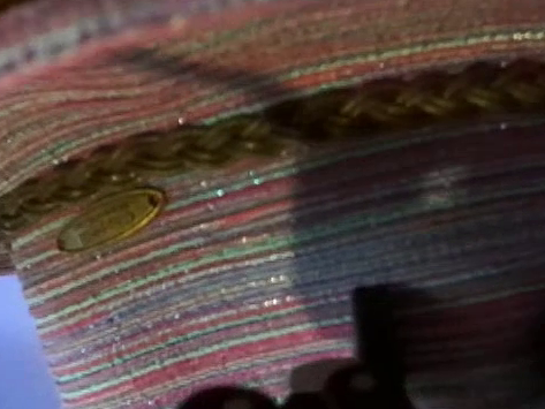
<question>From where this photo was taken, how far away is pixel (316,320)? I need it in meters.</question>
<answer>0.151 m</answer>
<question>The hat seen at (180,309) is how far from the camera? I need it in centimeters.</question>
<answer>15.8 cm</answer>
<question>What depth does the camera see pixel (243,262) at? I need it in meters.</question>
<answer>0.152 m</answer>
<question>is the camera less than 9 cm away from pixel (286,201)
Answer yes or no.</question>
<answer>no</answer>
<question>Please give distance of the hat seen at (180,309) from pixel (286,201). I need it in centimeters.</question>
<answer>3.0 cm</answer>
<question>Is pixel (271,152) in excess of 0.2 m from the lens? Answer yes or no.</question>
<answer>no</answer>
